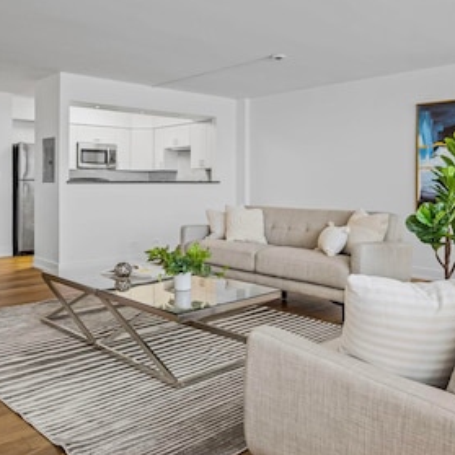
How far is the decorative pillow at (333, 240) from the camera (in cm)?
441.0
